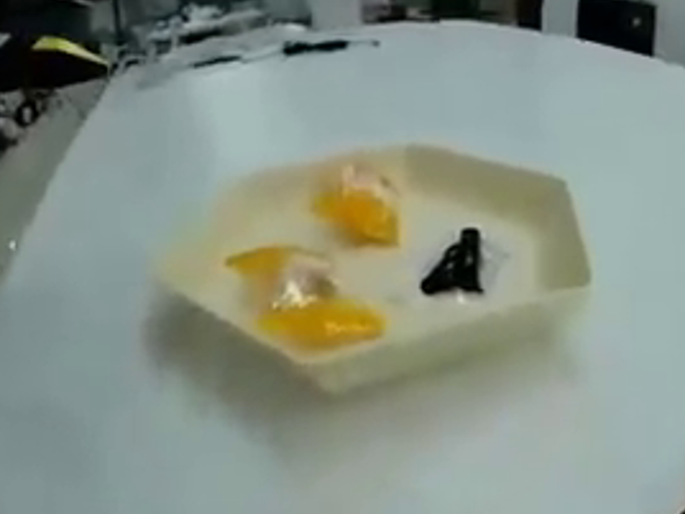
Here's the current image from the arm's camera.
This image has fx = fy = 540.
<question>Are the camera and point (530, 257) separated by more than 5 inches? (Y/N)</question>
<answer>Y</answer>
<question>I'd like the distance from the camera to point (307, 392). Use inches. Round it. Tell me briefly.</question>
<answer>About 8 inches from the camera.</answer>
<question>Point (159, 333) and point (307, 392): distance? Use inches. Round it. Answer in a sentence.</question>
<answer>The distance is about 4 inches.</answer>
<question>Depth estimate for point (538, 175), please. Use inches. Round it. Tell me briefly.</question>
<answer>12 inches.</answer>
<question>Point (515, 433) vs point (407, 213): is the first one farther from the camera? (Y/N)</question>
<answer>N</answer>
